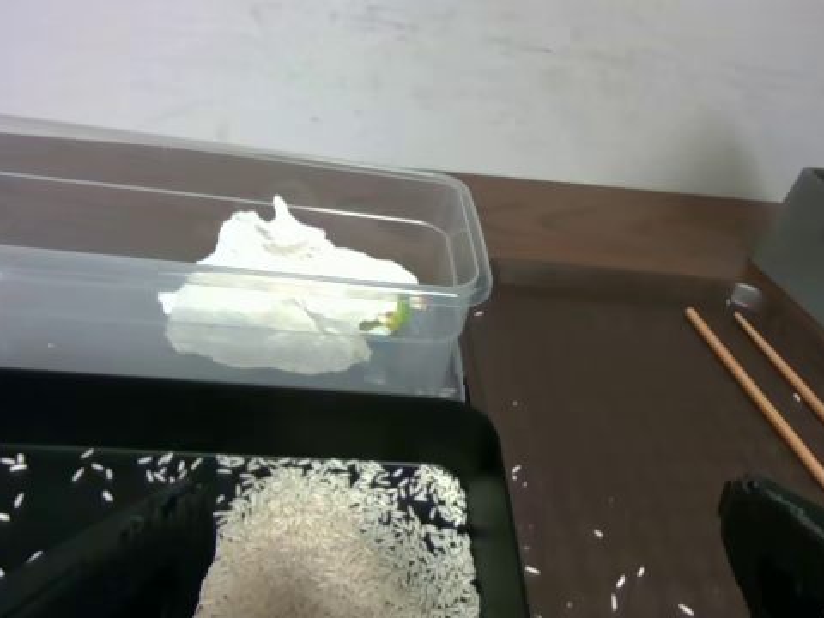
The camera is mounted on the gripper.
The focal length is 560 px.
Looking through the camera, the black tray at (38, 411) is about 25.0 cm away.
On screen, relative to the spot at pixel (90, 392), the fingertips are lower.
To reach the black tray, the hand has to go left.
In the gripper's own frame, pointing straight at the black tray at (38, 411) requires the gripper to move down.
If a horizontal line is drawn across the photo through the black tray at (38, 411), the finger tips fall below it.
